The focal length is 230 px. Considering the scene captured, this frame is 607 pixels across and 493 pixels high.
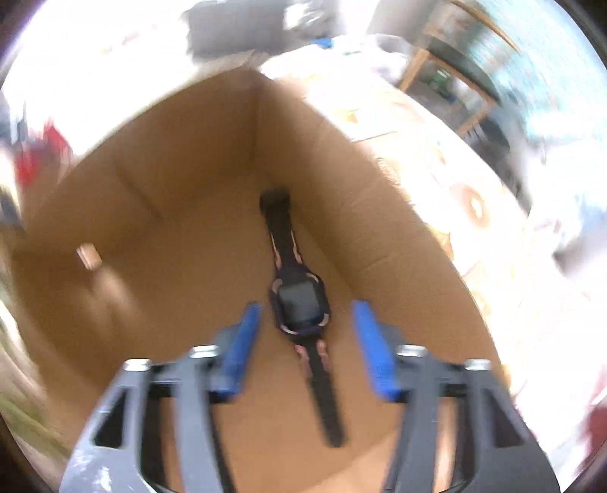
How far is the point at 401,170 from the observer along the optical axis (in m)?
0.23

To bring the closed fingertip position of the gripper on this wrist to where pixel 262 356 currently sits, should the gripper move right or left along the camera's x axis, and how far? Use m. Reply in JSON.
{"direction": "left", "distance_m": 0.038}

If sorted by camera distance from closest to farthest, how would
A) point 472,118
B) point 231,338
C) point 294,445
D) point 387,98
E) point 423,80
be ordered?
point 231,338 < point 294,445 < point 387,98 < point 472,118 < point 423,80

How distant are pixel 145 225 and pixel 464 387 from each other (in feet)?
0.81

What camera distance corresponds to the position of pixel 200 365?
0.219ft

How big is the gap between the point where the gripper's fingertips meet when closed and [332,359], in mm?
72

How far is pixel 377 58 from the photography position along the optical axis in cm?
86.9

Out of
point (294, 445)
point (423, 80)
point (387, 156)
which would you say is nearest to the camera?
point (294, 445)

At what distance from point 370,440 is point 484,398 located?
0.16m

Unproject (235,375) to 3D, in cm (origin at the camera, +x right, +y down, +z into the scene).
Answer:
(-2.5, 4.2, 6.7)

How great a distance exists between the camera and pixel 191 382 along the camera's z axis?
0.06 metres

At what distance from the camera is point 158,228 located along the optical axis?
0.580ft

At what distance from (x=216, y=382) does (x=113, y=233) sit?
0.19 meters

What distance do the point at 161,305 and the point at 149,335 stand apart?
2.9 centimetres

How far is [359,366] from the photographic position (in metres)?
0.18

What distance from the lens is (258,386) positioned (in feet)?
0.51

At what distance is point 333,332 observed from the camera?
0.18 metres

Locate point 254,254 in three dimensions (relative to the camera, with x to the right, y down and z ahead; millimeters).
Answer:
(-45, 4, 187)

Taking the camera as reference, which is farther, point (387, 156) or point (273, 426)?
point (387, 156)

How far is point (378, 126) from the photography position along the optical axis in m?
0.25

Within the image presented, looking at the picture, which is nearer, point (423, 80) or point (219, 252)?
point (219, 252)

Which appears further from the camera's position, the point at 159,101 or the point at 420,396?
the point at 159,101

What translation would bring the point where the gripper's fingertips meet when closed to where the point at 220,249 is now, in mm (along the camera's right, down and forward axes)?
(-75, -36, 53)

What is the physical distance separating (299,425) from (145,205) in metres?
0.23

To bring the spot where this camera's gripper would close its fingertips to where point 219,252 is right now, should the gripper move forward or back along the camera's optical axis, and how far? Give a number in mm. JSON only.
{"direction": "forward", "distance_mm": 52}

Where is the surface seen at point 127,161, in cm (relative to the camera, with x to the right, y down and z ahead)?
(-13.3, -6.4, 12.2)

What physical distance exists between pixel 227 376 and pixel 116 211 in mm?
176
